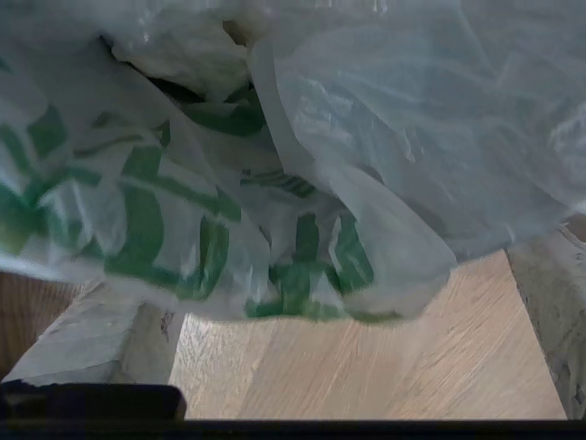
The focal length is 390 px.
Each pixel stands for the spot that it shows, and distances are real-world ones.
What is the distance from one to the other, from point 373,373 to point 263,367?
0.186 meters

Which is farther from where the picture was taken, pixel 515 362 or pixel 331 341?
pixel 515 362

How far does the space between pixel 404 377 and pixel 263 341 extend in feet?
0.903

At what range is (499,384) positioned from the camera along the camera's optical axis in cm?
73.2

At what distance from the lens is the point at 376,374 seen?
614 mm

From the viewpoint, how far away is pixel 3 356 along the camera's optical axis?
0.427 metres

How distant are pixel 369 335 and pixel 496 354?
11.45 inches

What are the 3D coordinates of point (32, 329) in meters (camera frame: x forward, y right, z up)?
(0.418, -0.265, -0.111)

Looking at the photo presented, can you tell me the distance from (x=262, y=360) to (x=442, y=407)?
1.333ft

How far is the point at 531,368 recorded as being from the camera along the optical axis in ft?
2.421

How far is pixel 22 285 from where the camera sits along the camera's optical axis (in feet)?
1.287

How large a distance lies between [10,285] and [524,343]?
2.521ft

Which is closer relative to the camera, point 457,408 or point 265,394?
point 265,394

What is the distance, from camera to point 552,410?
84.2cm

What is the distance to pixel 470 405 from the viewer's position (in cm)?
74.2

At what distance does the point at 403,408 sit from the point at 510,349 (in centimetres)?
22.2

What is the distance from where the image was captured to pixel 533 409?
825 mm

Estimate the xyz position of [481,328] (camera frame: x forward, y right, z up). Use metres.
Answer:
(0.631, 0.314, -0.180)

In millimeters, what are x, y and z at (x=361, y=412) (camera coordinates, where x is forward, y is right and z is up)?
(650, 115, -322)

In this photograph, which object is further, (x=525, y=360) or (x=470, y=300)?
(x=525, y=360)

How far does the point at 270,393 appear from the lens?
0.568 meters
